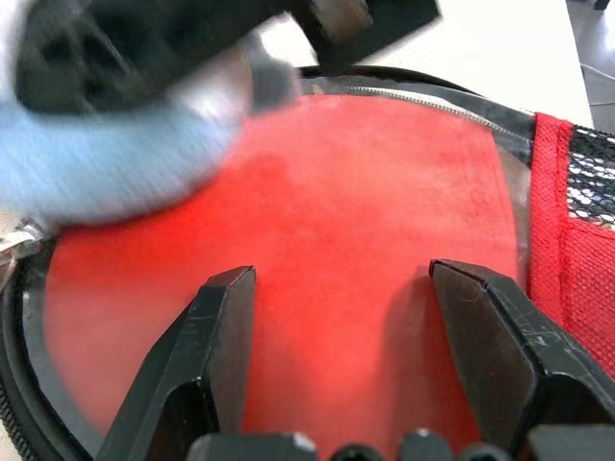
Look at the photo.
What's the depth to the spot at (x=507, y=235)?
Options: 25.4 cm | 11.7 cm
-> 11.7 cm
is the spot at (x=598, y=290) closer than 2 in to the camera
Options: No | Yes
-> No
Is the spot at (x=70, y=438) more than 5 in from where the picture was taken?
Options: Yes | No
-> No
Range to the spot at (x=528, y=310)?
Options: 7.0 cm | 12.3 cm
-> 7.0 cm
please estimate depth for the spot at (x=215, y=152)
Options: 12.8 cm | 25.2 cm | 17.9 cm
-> 12.8 cm
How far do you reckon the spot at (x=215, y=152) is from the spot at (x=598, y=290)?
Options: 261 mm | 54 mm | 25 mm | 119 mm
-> 119 mm
